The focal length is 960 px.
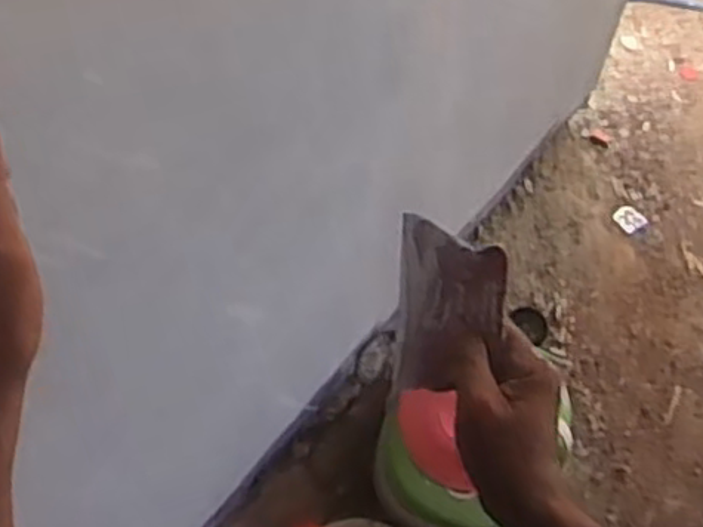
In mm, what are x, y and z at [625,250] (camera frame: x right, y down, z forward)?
(482, -22, 1682)

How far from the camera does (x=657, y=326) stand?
165.2 cm

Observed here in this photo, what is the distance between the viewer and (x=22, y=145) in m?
0.516

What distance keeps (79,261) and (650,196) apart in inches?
51.14

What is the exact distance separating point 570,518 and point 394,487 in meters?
0.862

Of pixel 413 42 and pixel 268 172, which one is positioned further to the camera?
pixel 413 42

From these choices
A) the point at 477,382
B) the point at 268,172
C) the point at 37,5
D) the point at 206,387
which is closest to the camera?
the point at 37,5

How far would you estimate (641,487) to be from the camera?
1598 millimetres

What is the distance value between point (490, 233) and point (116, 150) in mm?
1133

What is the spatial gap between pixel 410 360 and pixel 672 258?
1.150 m

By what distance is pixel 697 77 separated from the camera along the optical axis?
180.4 centimetres

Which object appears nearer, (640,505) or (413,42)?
(413,42)

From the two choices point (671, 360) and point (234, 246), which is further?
point (671, 360)

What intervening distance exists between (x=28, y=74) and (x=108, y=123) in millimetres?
81

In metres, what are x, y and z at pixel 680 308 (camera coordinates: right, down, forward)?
(0.572, 0.079, 1.664)

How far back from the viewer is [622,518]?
1.580 m

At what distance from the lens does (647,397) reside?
1.627 m

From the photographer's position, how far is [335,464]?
1.567 metres

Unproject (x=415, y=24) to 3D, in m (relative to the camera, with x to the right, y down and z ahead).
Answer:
(0.058, -0.217, 0.865)

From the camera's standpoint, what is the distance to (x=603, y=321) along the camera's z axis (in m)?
1.661

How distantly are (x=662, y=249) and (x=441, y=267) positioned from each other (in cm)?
115.4

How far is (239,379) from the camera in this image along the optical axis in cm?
109.4

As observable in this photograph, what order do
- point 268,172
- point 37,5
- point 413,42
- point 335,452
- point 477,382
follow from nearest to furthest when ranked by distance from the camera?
point 37,5 < point 477,382 < point 268,172 < point 413,42 < point 335,452
